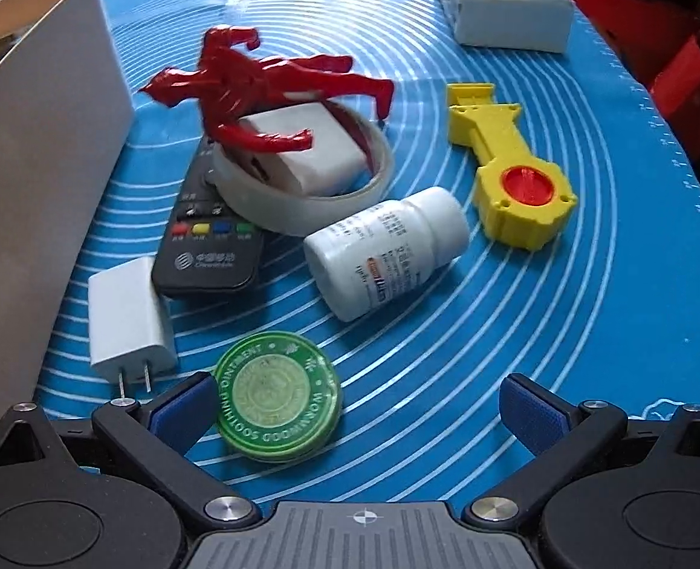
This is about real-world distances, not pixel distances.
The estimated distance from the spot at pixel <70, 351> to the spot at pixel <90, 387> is 0.026m.
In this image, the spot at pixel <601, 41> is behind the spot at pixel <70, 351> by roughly 0.125m.
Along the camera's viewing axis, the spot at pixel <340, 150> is 0.203m out.
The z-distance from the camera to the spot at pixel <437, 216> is 0.176m.
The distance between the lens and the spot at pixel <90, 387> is 0.179m.
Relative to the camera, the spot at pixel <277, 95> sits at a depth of 0.197m.
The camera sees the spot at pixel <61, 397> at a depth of 0.177m.
